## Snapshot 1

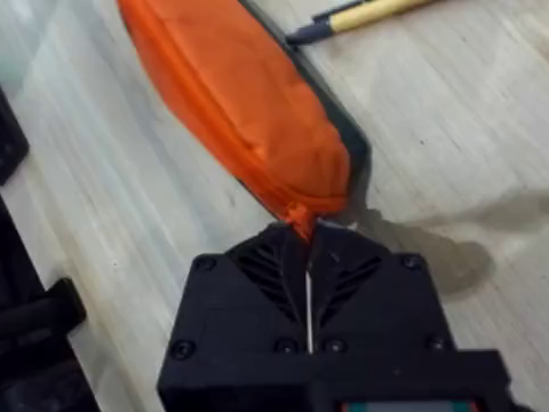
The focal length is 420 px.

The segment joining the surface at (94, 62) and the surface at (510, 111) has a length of 33.8 centimeters.
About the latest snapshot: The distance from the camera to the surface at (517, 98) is 21.8 centimeters.
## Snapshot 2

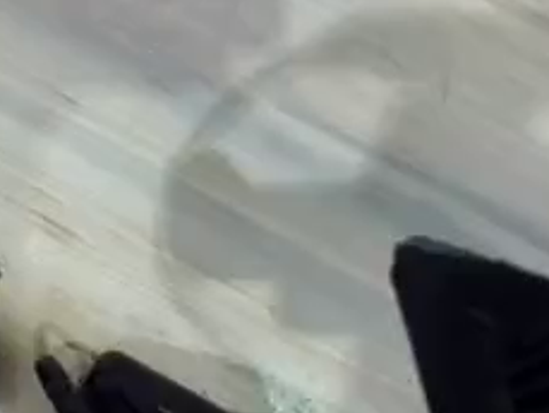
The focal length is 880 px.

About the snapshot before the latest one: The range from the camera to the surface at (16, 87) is 43.8 centimeters.
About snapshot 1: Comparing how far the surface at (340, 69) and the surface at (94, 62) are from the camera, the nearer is the surface at (340, 69).
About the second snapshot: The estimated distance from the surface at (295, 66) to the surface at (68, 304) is 17.1 centimeters.
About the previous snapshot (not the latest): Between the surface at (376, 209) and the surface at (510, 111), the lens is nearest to the surface at (510, 111).
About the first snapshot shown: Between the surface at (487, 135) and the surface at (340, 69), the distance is 10.0 centimeters.
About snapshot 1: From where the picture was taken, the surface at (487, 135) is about 22.7 centimeters away.
